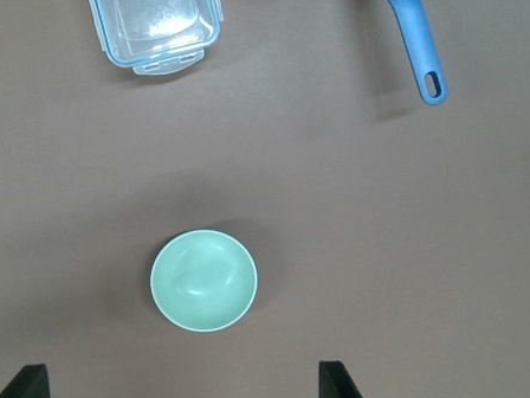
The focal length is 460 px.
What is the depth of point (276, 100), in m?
0.590
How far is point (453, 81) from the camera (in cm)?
59.2
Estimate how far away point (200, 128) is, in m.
0.592
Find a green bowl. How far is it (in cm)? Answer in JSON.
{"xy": [205, 270], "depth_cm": 61.9}
